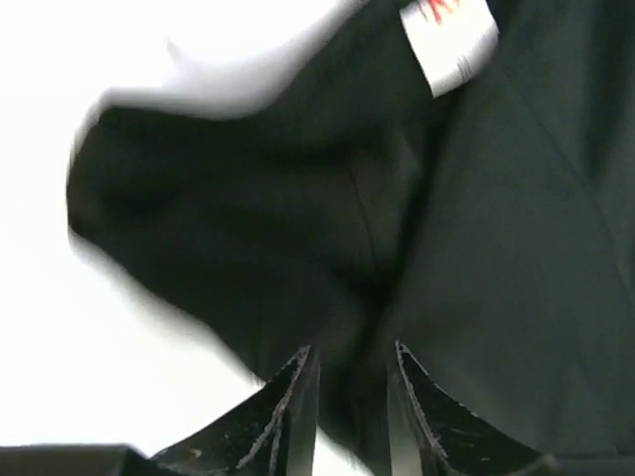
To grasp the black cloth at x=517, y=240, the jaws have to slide right.
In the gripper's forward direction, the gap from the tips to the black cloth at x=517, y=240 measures 7 centimeters.
